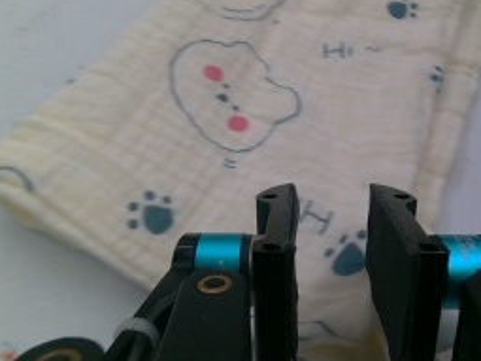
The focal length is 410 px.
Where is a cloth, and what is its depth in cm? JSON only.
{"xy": [285, 78], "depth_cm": 18.6}
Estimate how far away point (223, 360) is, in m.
0.054
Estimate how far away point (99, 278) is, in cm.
13.0
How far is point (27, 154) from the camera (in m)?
0.139
